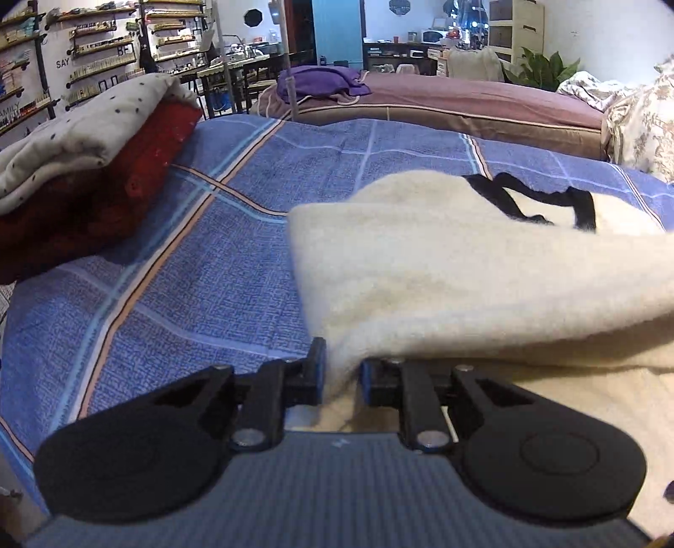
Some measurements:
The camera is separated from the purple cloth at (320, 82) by 75.4 cm.
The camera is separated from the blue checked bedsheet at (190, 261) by 23.1 cm.
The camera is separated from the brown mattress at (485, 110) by 71.9 cm.
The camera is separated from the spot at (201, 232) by 25.4 cm.
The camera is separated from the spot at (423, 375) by 8.9 cm.
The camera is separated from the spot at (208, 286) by 22.6 cm.
